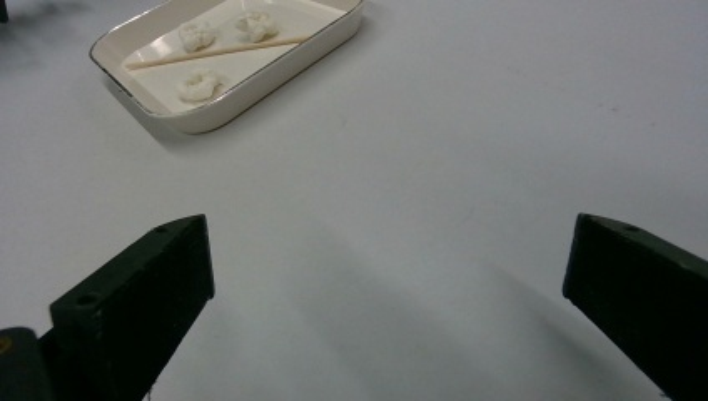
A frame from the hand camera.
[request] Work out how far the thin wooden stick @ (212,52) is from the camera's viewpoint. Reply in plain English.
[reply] Approximately 23.9 cm.
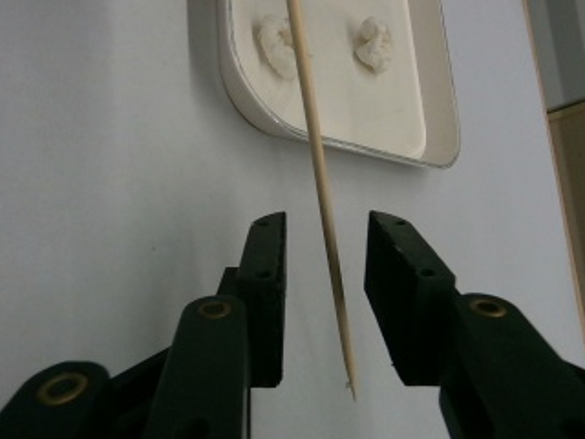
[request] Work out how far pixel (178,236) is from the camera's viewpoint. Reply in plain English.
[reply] Approximately 12.3 cm.
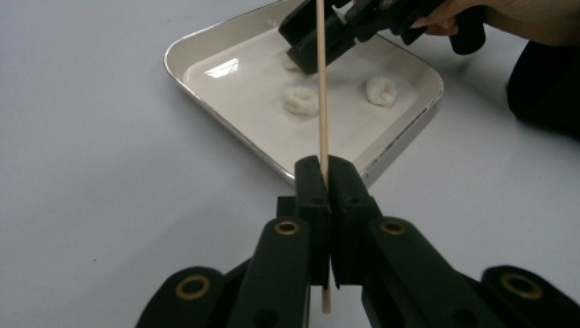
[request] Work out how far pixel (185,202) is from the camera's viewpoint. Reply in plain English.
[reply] Approximately 15.0 cm.
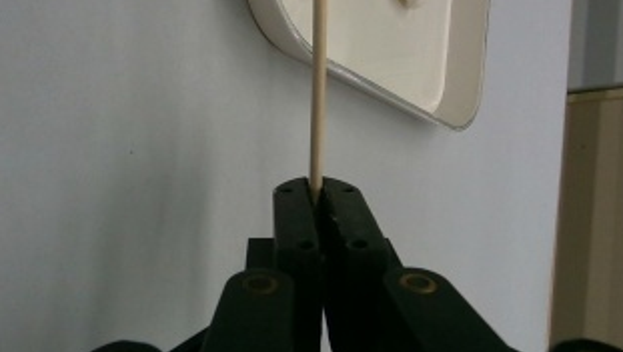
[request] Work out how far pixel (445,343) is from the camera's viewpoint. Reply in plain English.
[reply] Approximately 5.7 cm.
